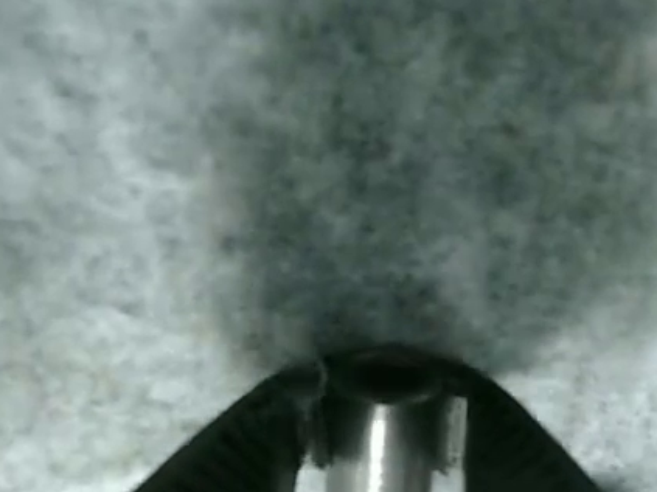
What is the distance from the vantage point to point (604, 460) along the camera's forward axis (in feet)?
0.467

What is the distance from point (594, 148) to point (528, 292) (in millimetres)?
29

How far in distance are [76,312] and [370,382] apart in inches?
2.18

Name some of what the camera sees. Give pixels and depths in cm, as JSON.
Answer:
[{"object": "sleeve", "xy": [376, 488], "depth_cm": 11.6}]

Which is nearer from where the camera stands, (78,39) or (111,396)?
(78,39)

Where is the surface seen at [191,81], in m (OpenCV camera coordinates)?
(-0.022, -0.027, 0.116)

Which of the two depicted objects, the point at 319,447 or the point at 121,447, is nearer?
the point at 319,447

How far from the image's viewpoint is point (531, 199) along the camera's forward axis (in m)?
0.122

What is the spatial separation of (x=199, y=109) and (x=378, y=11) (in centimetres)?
3.3

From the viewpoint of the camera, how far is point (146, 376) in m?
0.138

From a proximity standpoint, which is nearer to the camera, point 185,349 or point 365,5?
point 365,5

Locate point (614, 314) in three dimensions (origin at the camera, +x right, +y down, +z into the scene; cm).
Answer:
(5.5, 1.3, 13.0)

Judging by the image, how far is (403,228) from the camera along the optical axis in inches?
4.91

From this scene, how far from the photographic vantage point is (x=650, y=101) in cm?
11.5

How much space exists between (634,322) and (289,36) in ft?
0.272

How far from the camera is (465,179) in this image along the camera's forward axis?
0.121 metres

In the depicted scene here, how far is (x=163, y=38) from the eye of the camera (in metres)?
0.114

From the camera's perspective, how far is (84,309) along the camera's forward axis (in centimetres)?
13.2
